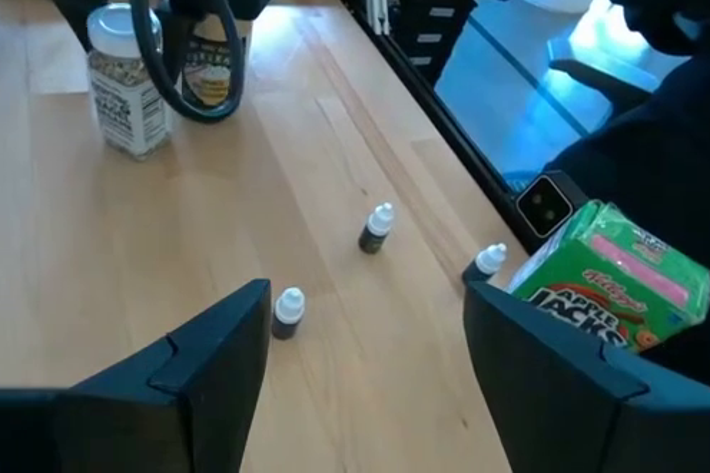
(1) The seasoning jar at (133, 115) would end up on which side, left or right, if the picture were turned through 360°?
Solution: left
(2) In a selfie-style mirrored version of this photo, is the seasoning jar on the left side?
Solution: no
